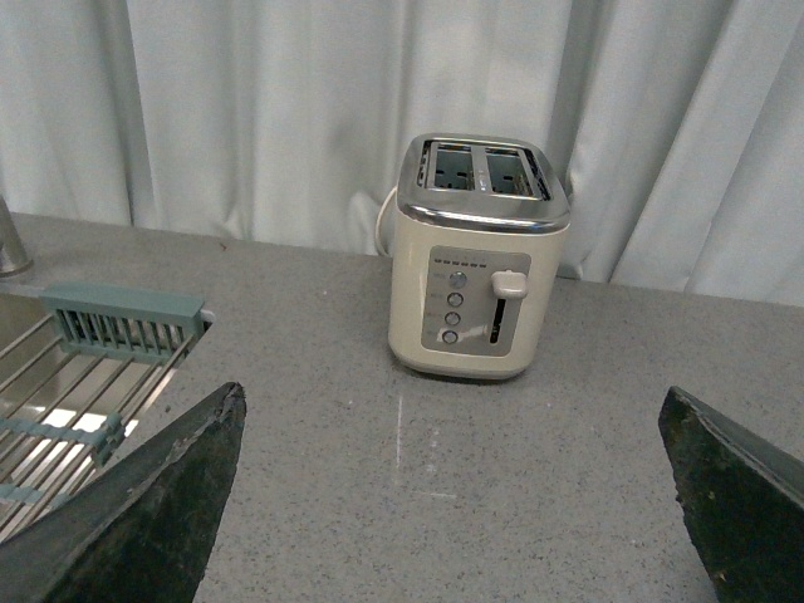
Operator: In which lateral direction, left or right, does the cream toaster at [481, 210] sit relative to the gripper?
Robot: To line up with the cream toaster, the gripper must shift right.
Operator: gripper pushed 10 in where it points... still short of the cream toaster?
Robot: Yes
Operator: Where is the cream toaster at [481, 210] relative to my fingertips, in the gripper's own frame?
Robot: The hand-frame displacement from the fingertips to the cream toaster at [481, 210] is 2.2 in right, 2.6 in down and 12.3 in forward.
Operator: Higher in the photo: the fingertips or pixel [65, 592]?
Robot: In the photo, the fingertips appear higher than pixel [65, 592].
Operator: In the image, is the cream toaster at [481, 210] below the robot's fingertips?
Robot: No.
